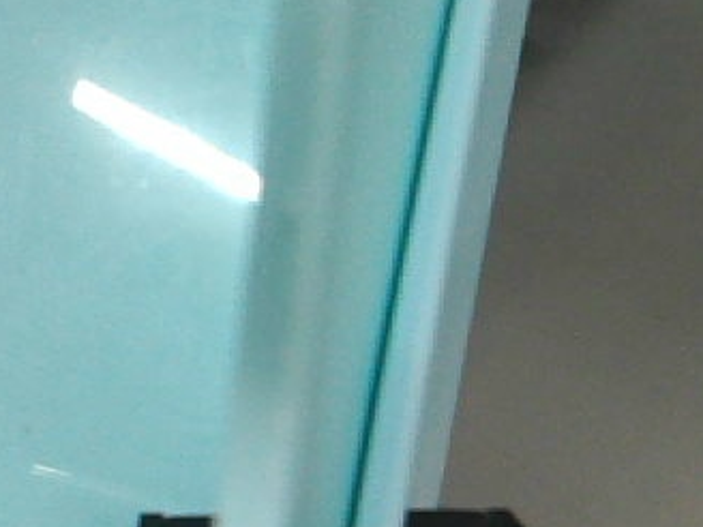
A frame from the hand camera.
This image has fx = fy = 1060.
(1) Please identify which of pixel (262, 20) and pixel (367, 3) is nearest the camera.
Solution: pixel (367, 3)
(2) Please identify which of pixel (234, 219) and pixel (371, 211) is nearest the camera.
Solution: pixel (371, 211)
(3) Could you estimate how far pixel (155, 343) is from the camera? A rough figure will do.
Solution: 20 centimeters
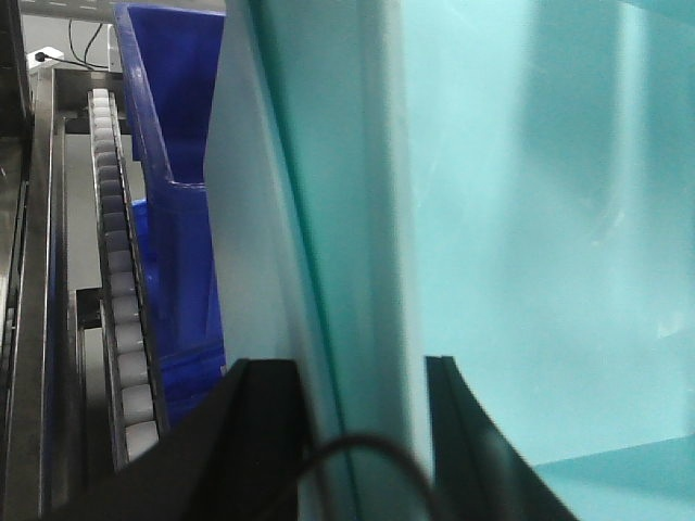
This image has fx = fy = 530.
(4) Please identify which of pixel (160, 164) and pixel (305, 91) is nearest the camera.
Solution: pixel (305, 91)
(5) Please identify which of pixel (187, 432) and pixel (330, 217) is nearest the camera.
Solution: pixel (187, 432)
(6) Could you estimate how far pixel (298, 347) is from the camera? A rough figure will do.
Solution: 11 centimeters
